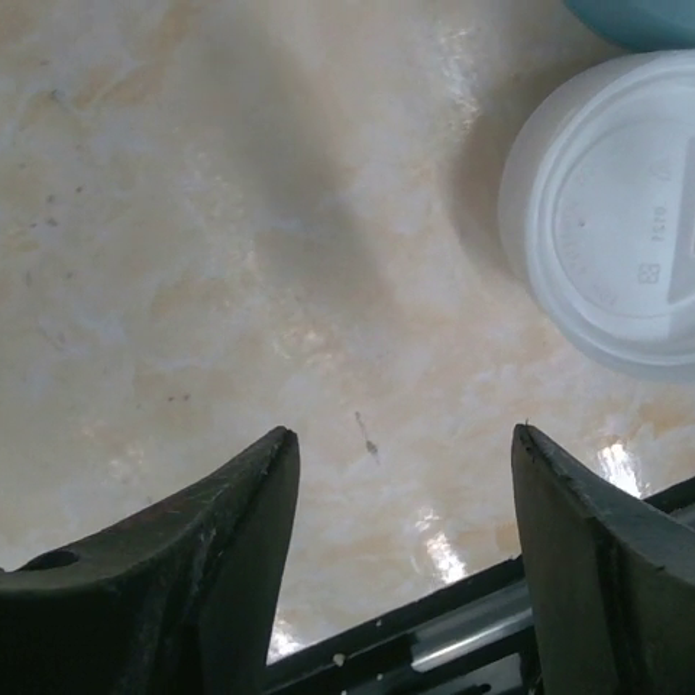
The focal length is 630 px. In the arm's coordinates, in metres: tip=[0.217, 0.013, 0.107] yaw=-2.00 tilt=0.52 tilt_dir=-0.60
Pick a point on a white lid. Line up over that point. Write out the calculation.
White lid: at (691, 216)
Where the gripper would land: (384, 320)
Offset right in the picture ≈ 0.091 m
Offset up in the picture ≈ 0.045 m
Picture right, in the arm's axes = (cos(yaw), sin(yaw)) = (cos(-2.00), sin(-2.00)) = (-0.416, -0.909)
Picture up, in the arm's axes = (-sin(yaw), cos(yaw)) = (0.909, -0.416)
Move = offset right × picture right + offset up × picture up = 0.091 × (-0.416, -0.909) + 0.045 × (0.909, -0.416) = (0.003, -0.101) m
Target = tip + move = (0.217, 0.013) + (0.003, -0.101) = (0.220, -0.088) m
Distance to move = √(0.003² + (-0.101)²) = 0.101 m
Lined up before the move (within 0.02 m)? 0.101 ≥ 0.02, so no
